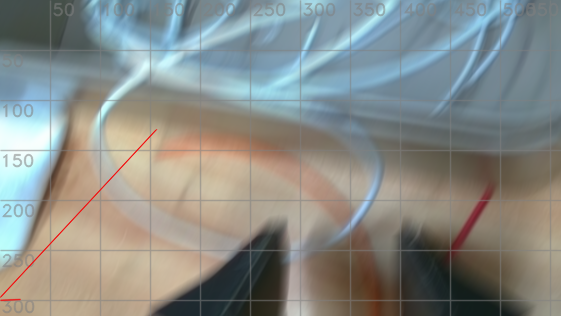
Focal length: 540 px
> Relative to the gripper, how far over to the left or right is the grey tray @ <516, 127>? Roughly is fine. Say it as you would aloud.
three centimetres right
